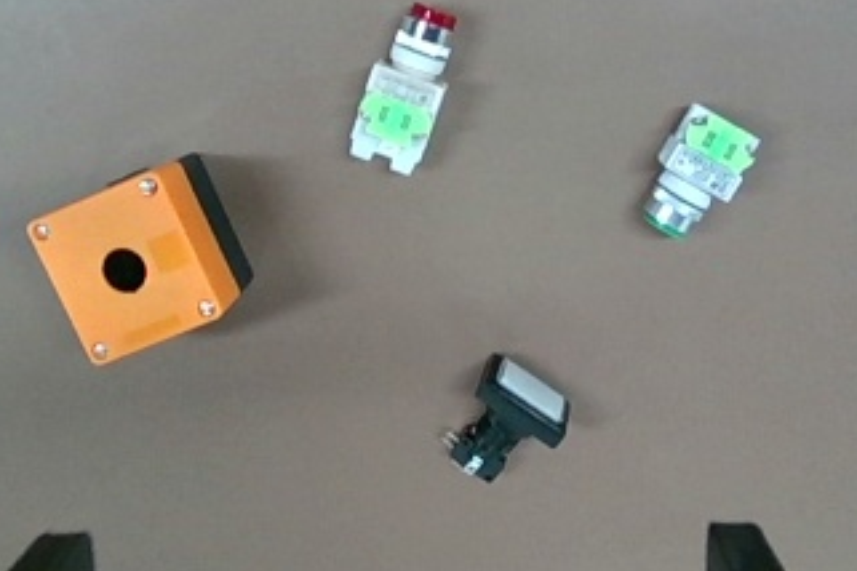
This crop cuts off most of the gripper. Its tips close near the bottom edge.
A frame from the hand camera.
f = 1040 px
**Sideways adjustment for the red button at (x=401, y=108)? Use inches. Roughly is fine.**
1 left

**The red button at (x=401, y=108) — how far ahead of the fingertips along the approach axis? Use inches. Roughly is fine.**
14

**Should the gripper go up or down in the onboard camera view so it's aimed squarely at the red button at (x=401, y=108)?**
up

